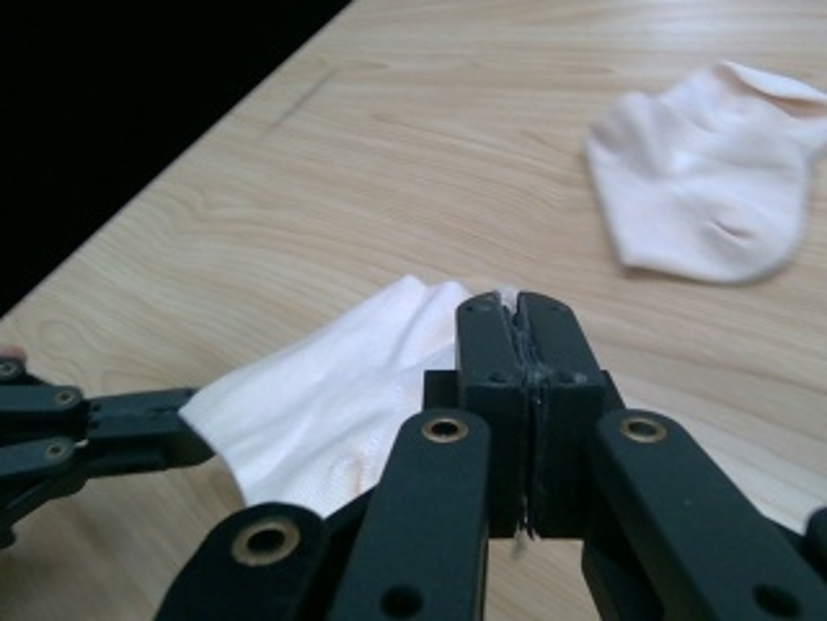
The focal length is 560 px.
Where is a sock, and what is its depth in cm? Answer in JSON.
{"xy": [704, 151], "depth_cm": 23.0}
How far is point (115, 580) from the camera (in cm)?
21.8
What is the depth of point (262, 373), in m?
0.177
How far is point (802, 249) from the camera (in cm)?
20.3
